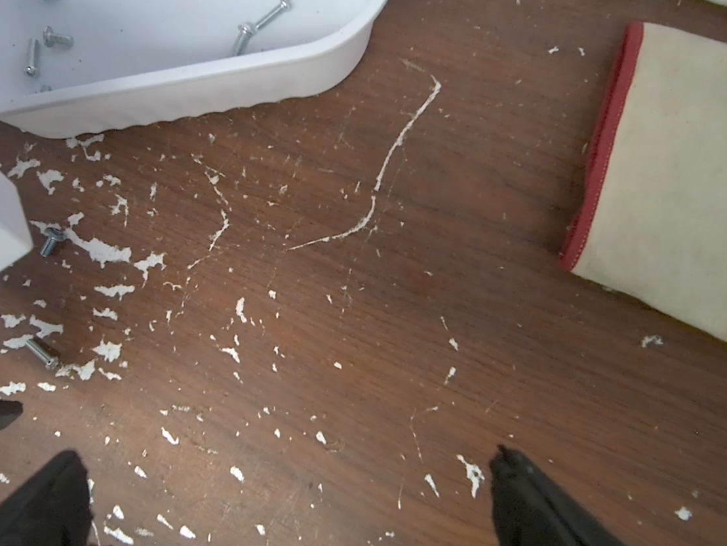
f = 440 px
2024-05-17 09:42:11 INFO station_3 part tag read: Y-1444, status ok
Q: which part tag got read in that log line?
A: the part tag was Y-1444.
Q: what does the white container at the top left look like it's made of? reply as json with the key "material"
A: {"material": "plastic"}
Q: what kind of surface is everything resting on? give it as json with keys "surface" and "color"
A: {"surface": "wood-grain surface", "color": "dark brown"}
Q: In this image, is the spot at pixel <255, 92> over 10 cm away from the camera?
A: Yes.
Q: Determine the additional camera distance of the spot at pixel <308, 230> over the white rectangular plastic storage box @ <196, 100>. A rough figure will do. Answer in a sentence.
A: The spot at pixel <308, 230> is 3 cm farther back.
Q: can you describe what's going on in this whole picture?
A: it's a close view of a brown wood-grain surface covered in white flakes and marks. there's a white container with some screws in it at the top left, a couple more screws lying near the left edge, and a cream cloth with a red border on the right. two dark, blurry gripper tips poke in at the bottom.
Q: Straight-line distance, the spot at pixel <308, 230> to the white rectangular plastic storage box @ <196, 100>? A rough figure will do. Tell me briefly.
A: roughly 9 cm
